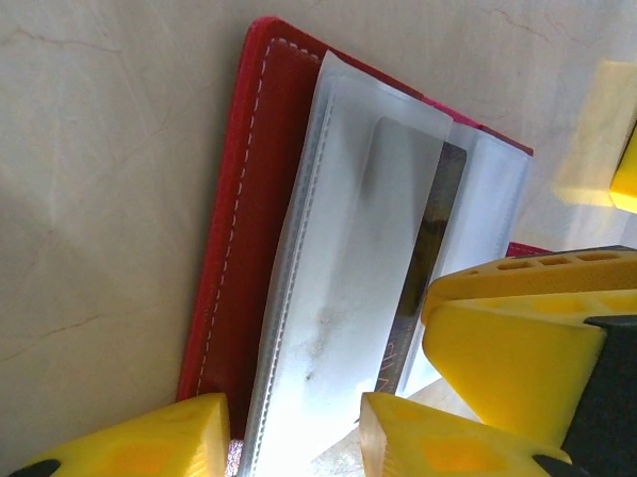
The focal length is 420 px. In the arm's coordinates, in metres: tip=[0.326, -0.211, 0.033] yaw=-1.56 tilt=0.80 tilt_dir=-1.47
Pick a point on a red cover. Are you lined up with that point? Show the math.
Red cover: pixel (280, 59)
Going straight down, the gripper lands at: (283, 408)
Offset right in the picture: about 0.004 m
Offset up in the picture: about 0.072 m
Picture right, in the arm's axes = (cos(yaw), sin(yaw)) = (cos(-1.56), sin(-1.56)) = (0.011, -1.000)
Picture up, in the arm's axes = (-sin(yaw), cos(yaw)) = (1.000, 0.011)
Move = offset right * picture right + offset up * picture up = 0.004 * (0.011, -1.000) + 0.072 * (1.000, 0.011) = (0.072, -0.003) m
New position = tip + move = (0.326, -0.211) + (0.072, -0.003) = (0.398, -0.214) m
Length of the move = sqrt(0.072^2 + (-0.003)^2) = 0.072 m
Lined up (within 0.02 m)? 0.072 >= 0.02, so no
